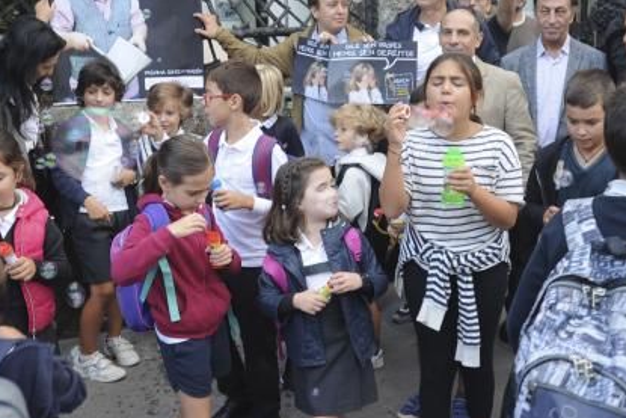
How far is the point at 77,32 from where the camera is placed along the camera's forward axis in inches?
188

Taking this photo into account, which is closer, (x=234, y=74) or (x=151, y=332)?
(x=234, y=74)

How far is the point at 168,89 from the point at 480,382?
2.11m

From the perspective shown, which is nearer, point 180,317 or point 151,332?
point 180,317

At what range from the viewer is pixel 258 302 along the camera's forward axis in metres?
3.48

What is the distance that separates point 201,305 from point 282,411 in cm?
132

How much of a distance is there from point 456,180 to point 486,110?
3.67 ft

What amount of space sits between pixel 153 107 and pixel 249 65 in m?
0.61

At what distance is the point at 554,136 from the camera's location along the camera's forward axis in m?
4.64

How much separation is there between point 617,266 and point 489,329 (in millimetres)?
1530

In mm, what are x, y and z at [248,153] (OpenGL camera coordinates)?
(-303, 261, -3810)

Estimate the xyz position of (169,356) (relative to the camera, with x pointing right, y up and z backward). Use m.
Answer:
(-0.57, -0.59, -3.25)

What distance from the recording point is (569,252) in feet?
6.77

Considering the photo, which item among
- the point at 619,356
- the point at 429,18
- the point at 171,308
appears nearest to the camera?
the point at 619,356

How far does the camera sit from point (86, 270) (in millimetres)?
4534

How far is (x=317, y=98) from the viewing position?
431cm

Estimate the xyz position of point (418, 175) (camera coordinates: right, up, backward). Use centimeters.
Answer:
(44, 14, -337)

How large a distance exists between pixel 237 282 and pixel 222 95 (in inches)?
34.4

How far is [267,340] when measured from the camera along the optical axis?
3.93m

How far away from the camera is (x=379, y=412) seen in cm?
418

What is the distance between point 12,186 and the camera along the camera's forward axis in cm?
346

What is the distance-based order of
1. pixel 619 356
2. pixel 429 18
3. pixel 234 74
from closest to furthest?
pixel 619 356, pixel 234 74, pixel 429 18

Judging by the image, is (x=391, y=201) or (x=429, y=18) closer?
(x=391, y=201)
